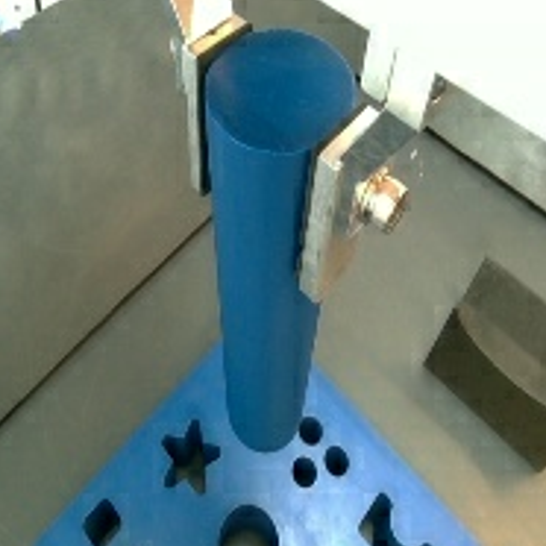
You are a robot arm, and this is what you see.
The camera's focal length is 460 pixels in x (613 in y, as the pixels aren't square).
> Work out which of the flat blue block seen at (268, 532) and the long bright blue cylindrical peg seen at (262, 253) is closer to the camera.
the long bright blue cylindrical peg
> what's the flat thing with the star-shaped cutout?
It's a board with variously shaped holes, like a shape-sorting or peg insertion board.
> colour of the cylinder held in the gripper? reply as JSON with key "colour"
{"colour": "blue"}
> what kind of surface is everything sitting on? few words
plain grey flat surface
